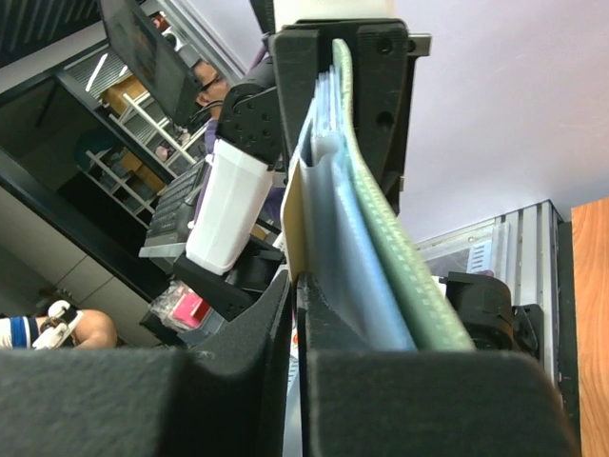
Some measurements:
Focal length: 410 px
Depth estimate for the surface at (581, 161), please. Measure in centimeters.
57.4 cm

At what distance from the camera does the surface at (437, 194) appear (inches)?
28.1 in

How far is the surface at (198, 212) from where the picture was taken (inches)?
16.8 in

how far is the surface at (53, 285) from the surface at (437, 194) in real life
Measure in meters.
4.286 m

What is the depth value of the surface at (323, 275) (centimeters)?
12.8 cm

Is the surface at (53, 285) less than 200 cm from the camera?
no

